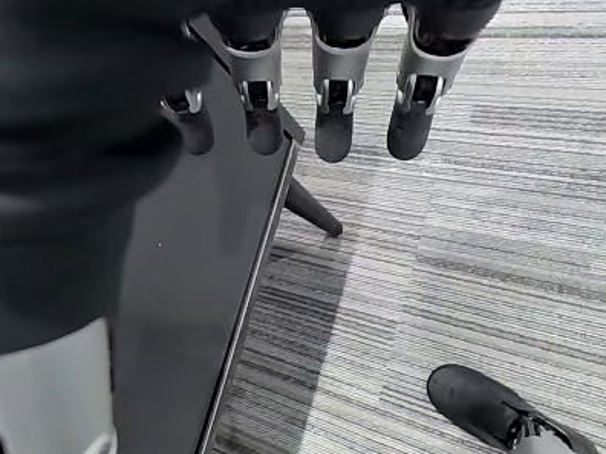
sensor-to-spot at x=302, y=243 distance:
70.9 centimeters
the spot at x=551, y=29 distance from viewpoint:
65.2 centimeters
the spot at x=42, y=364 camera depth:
6.7 centimeters
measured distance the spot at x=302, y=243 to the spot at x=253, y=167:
30.7 centimeters
